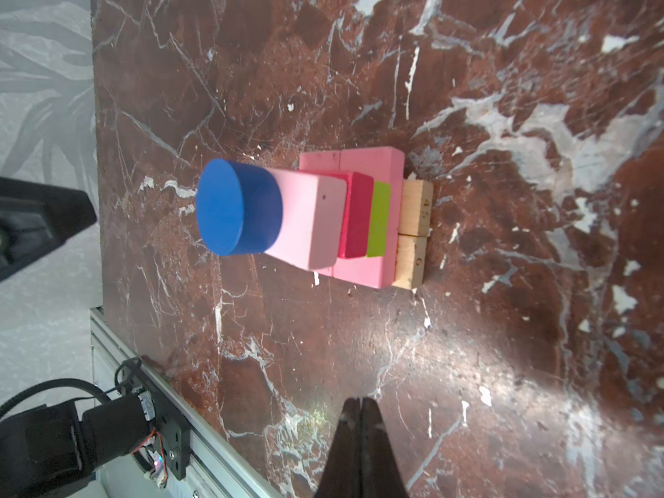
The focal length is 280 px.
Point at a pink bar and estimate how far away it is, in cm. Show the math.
Location: (305, 246)
Edge pixels: (294, 265), (307, 173)
Size in the image = √((307 − 294)² + (265 − 173)²) = 93 px
Real size ≈ 2.9 cm
Distance = focal length × real size / size in the image = 280 × 2.9 / 93 = 8.7 cm
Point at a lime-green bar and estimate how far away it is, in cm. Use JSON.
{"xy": [379, 211], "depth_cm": 11.9}
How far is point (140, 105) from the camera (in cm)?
35.3
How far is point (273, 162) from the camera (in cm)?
21.4
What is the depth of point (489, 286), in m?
0.131
